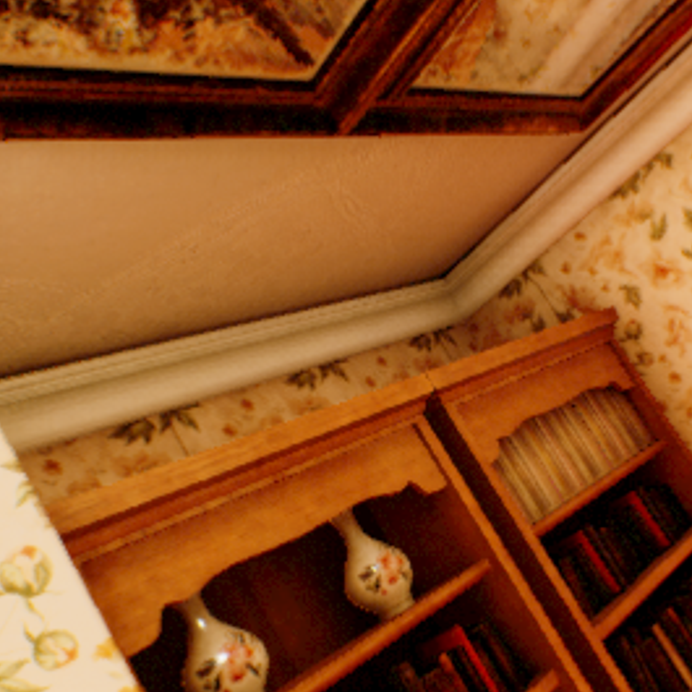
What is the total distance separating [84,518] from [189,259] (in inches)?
41.8

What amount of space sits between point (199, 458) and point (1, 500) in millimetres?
612

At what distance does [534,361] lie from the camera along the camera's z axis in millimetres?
3224

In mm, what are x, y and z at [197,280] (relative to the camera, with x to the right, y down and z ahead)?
(-477, -201, 2885)

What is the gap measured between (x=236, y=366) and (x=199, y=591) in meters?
1.28

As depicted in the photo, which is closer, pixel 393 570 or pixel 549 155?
pixel 393 570

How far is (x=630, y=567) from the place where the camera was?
3.13 metres

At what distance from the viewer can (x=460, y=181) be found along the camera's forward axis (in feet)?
10.9

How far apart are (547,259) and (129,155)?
244 cm

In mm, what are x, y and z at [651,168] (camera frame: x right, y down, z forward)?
(1342, -755, 3582)

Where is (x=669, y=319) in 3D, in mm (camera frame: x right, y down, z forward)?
(1467, -104, 3640)

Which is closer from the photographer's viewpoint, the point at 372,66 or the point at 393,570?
the point at 372,66

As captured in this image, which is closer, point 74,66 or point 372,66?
point 74,66

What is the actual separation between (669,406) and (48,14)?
3.05 m

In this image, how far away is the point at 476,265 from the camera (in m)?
4.20

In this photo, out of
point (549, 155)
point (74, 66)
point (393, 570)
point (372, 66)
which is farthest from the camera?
point (549, 155)

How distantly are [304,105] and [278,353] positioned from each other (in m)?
1.46

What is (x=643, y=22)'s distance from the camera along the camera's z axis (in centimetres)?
287

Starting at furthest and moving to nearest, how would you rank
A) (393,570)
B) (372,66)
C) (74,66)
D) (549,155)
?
(549,155) > (393,570) > (372,66) > (74,66)

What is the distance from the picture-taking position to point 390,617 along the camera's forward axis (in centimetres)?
249

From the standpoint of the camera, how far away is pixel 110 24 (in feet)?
5.51

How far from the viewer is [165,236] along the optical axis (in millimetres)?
2518

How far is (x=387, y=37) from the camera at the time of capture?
2.13 m
